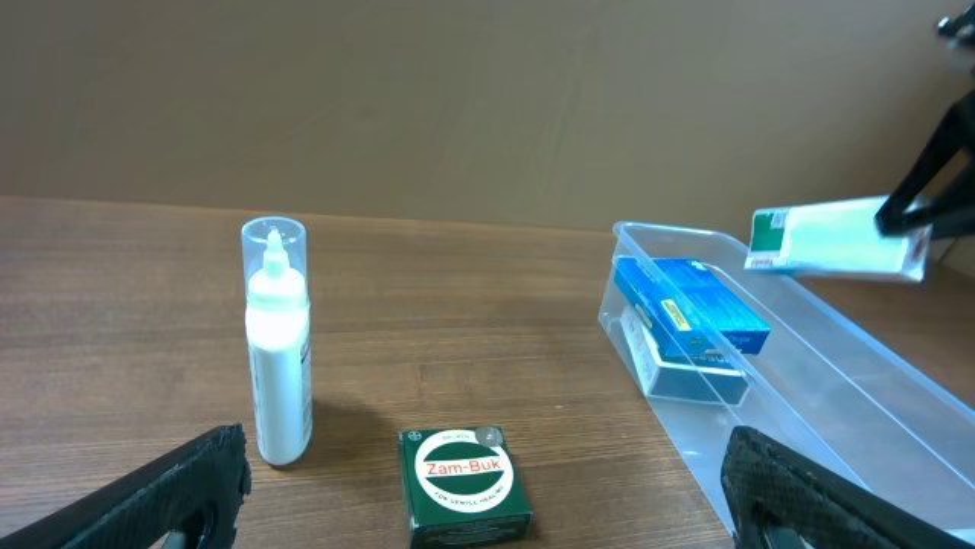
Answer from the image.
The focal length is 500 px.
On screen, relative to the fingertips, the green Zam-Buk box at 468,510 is lower.
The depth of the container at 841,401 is 0.36 m.
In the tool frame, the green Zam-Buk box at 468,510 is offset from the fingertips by 0.01 m to the left, 0.15 m down and 0.11 m forward.
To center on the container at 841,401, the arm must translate right.
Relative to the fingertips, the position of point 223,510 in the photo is lower.
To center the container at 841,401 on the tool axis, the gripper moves 0.26 m to the right and 0.17 m down.
